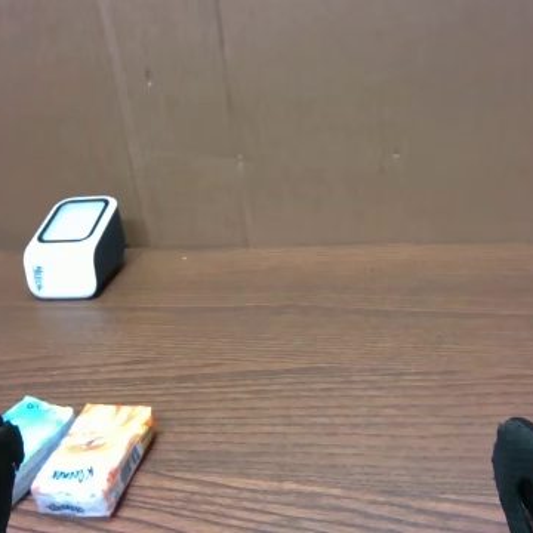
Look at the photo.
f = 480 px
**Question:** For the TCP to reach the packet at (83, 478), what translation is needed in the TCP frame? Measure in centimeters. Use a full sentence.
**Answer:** Your fingertips get to the packet at (83, 478) if you move the hand 11.1 cm to the left, 16.7 cm down and 13.7 cm forward.

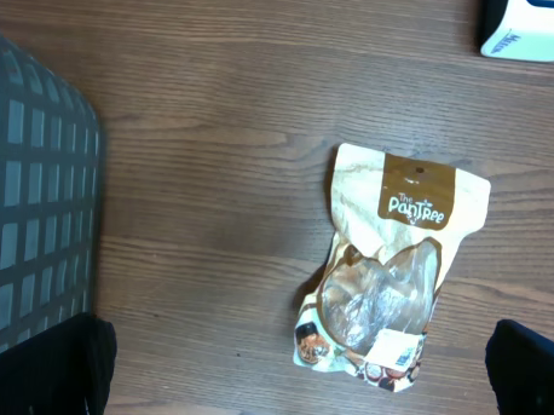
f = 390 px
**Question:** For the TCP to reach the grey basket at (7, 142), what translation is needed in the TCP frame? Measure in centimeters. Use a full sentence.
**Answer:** Your fingertips get to the grey basket at (7, 142) if you move the hand 16.2 cm to the left, 0.4 cm up and 14.0 cm forward.

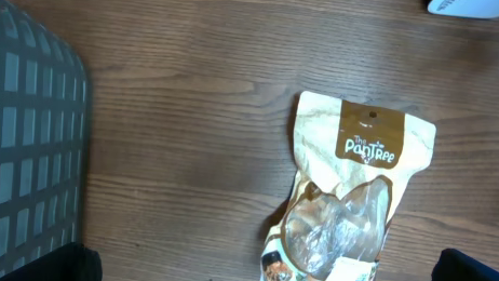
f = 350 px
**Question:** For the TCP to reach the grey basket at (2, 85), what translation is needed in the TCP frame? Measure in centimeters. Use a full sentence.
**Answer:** Your fingertips get to the grey basket at (2, 85) if you move the hand 16.5 cm to the left, 0.6 cm up and 14.3 cm forward.

